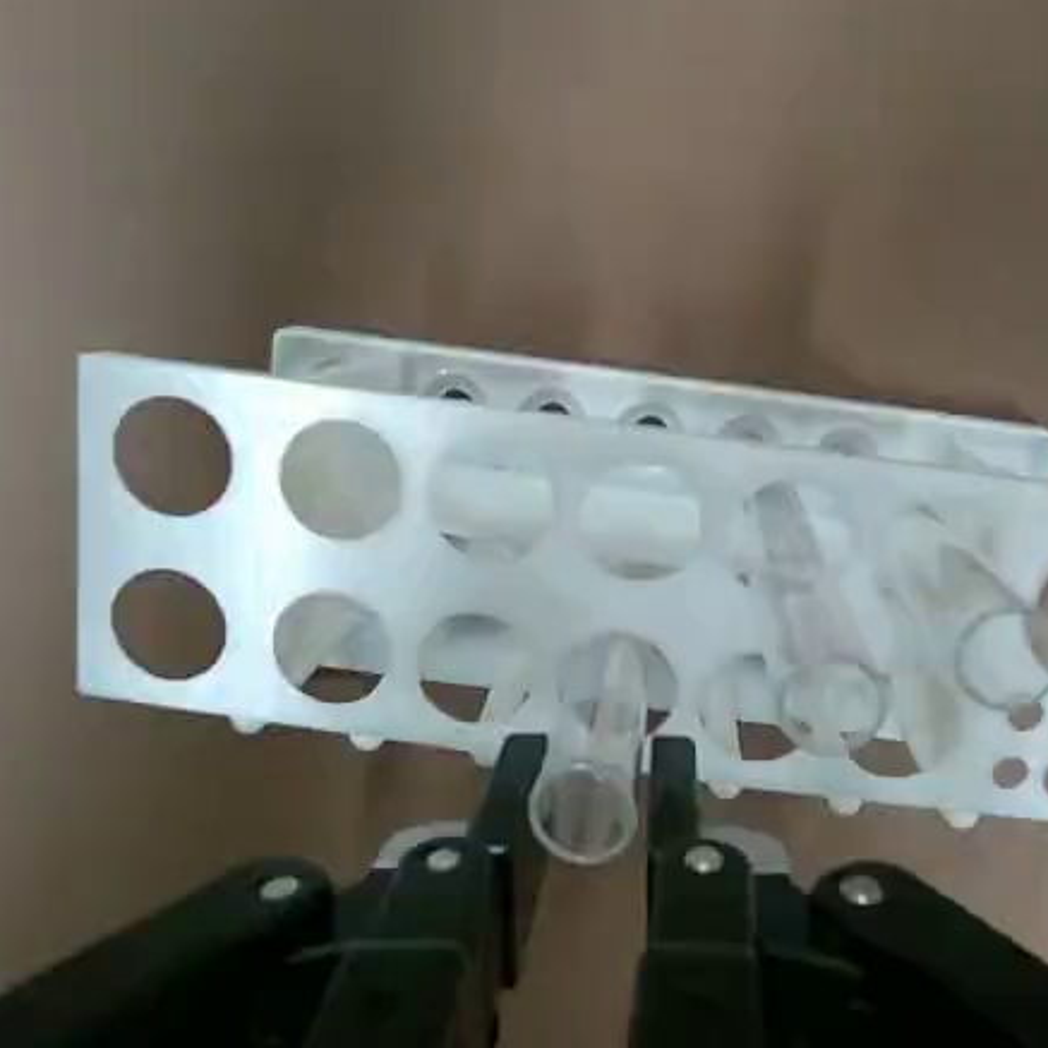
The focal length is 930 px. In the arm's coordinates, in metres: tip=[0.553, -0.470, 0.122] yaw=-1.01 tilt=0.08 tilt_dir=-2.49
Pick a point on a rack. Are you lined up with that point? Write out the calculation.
Rack: at (672, 557)
Going straight down, the gripper lands at: (602, 786)
Error right in the image ≈ 0.013 m
Error up in the image ≈ 0.032 m
Image right, in the arm's axes = (cos(yaw), sin(yaw)) = (cos(-1.01), sin(-1.01)) = (0.532, -0.847)
Image up, in the arm's axes = (-sin(yaw), cos(yaw)) = (0.847, 0.532)
Move = error right × image right + error up × image up = 0.013 × (0.532, -0.847) + 0.032 × (0.847, 0.532) = (0.034, 0.006) m
New position = tip + move = (0.553, -0.470) + (0.034, 0.006) = (0.587, -0.464) m
Distance to move = √(0.034² + 0.006²) = 0.035 m
Lined up (within 0.02 m)? 0.035 ≥ 0.02, so no
